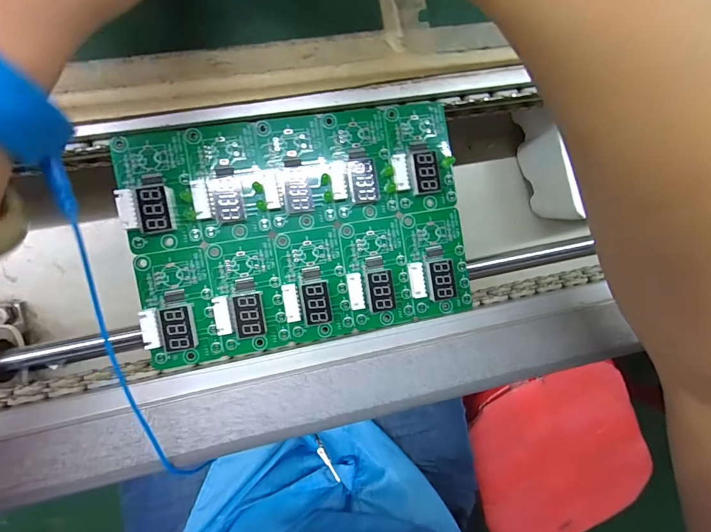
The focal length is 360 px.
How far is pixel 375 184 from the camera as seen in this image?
209 millimetres

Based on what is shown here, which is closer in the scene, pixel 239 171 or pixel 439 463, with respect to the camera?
pixel 239 171

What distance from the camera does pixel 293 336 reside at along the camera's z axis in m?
0.204

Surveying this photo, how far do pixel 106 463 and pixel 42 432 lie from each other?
0.113 ft

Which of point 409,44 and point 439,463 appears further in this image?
point 439,463

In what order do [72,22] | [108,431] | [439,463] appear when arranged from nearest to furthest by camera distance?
[72,22] → [108,431] → [439,463]

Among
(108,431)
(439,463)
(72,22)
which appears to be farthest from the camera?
(439,463)

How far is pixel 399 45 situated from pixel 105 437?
25.2 cm

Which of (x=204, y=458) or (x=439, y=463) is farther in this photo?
(x=439, y=463)

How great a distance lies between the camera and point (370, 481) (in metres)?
0.333

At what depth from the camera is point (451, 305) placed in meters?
0.218

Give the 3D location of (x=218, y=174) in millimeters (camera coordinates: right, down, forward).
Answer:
(-73, -49, 193)

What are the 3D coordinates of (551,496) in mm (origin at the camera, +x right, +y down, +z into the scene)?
(304, 358, 566)

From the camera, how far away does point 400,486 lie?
327 mm

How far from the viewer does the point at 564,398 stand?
1.784ft

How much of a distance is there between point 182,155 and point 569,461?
65.9 cm

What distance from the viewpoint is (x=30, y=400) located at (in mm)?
188

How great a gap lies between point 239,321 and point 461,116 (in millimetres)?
200

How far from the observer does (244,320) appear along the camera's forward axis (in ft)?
0.632

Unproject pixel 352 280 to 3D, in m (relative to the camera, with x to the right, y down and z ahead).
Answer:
(-0.001, 0.008, 0.205)

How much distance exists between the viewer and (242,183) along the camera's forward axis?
19.5cm

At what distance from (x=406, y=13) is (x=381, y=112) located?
0.051 meters

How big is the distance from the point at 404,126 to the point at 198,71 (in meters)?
0.111
